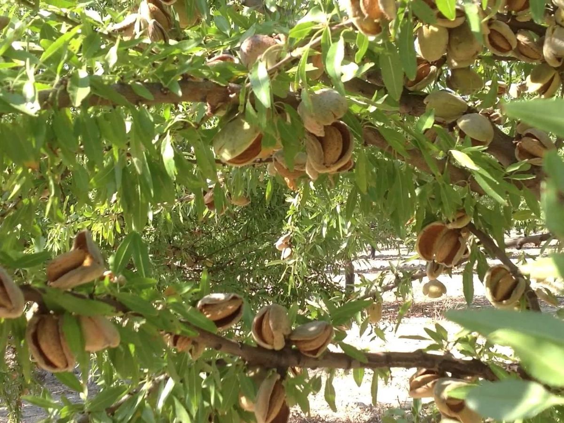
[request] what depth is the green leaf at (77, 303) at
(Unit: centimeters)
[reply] 57.6
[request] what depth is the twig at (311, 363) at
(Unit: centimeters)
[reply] 72.0
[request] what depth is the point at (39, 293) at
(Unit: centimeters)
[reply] 58.9
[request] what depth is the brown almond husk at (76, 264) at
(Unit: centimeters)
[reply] 59.0
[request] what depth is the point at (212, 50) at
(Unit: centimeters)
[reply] 69.0
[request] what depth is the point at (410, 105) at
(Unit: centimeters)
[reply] 78.7
